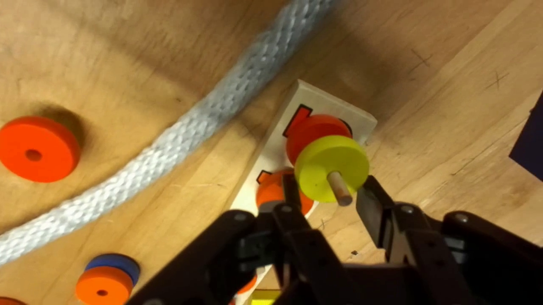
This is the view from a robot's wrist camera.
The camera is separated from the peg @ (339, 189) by 14.4 centimetres.
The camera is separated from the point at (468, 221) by 11.7 centimetres.
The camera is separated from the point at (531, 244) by 10.5 centimetres.
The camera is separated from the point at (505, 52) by 17.5 centimetres.
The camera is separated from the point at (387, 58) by 17.0 centimetres.
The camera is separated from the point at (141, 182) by 18.2 centimetres.
